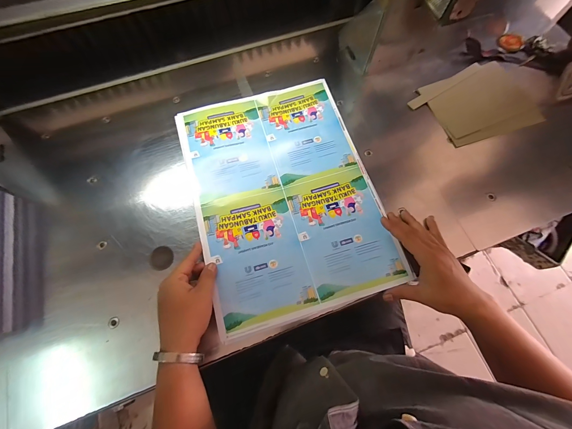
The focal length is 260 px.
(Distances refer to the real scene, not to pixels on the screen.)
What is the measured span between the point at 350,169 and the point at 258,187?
179 mm

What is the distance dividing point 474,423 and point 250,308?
0.292 m

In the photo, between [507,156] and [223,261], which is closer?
[223,261]

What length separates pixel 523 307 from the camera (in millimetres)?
1128

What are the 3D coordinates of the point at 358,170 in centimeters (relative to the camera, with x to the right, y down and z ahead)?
(13.7, -8.3, 50.4)

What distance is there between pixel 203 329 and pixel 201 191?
0.773 feet

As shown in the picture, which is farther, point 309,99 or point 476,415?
point 309,99

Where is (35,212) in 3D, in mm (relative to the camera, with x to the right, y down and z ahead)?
(-485, -4, 511)

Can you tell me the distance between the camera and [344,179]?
1.644 ft

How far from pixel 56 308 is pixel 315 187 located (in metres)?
0.528

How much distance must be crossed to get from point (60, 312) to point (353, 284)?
1.760 ft

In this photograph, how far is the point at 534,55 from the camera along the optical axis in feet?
1.975

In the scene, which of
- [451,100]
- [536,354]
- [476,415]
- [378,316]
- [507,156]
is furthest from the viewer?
[507,156]

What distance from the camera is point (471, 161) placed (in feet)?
3.016

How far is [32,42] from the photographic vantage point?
52.5cm

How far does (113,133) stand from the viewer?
52.8 cm

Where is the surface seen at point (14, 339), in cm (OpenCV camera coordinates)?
(-42.6, 19.5, 41.3)

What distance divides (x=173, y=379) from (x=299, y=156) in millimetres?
410

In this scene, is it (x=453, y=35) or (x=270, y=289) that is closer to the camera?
(x=270, y=289)

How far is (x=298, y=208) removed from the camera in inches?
19.11

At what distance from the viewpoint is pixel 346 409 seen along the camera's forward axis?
0.812 ft

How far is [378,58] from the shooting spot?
22.52 inches

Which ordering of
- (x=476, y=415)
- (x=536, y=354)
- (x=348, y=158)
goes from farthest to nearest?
1. (x=348, y=158)
2. (x=536, y=354)
3. (x=476, y=415)
